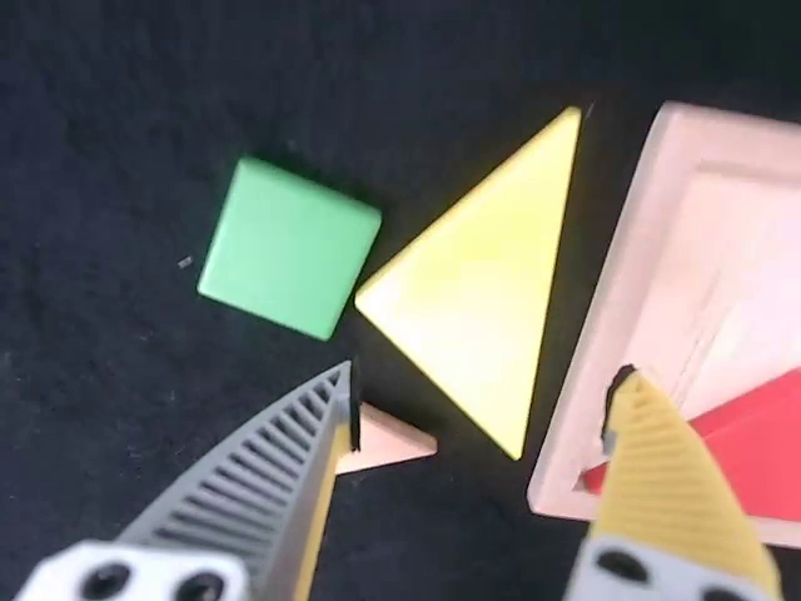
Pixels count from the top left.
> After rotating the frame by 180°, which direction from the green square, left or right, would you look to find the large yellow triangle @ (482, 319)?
Left
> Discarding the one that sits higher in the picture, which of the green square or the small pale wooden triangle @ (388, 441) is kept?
The small pale wooden triangle
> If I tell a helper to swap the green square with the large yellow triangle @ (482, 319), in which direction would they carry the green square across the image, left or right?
Right
